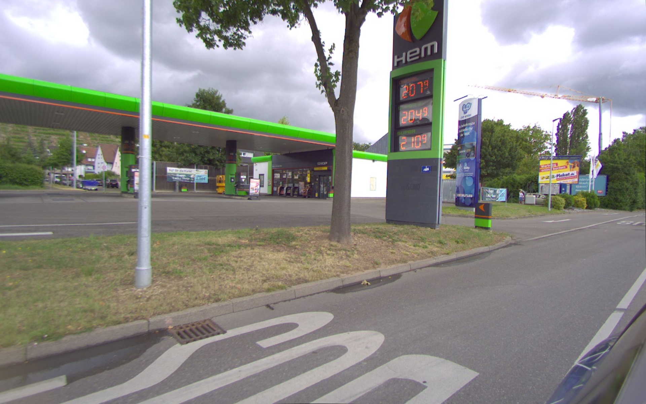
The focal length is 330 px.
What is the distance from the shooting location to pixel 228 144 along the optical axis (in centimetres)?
2690

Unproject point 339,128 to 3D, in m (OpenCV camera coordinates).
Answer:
(0.47, -1.53, 7.59)

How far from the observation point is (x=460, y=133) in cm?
2390

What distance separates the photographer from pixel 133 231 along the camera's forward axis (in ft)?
27.2

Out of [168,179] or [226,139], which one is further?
[168,179]

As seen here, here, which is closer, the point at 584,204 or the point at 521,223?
the point at 521,223

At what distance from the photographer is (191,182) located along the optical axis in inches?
1642

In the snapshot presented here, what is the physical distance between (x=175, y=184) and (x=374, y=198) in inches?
949

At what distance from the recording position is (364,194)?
31.4m

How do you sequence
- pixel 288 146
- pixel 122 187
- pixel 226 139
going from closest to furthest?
pixel 122 187 < pixel 226 139 < pixel 288 146

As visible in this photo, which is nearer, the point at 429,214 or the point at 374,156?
the point at 429,214

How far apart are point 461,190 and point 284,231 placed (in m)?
18.6

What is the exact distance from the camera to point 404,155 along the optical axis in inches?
460

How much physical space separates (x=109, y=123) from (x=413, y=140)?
19201mm

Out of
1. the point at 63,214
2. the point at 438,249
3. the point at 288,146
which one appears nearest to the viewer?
the point at 438,249

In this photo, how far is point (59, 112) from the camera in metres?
18.2

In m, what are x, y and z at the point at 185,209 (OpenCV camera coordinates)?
(-5.47, 0.45, 13.69)

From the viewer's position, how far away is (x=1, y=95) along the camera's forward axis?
1497 centimetres

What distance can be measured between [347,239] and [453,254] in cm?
271

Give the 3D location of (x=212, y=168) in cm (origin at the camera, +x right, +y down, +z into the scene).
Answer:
(-1381, -365, 4342)

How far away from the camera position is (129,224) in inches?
359

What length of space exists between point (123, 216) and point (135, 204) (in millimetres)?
4610

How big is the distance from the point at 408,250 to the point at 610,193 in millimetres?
51544
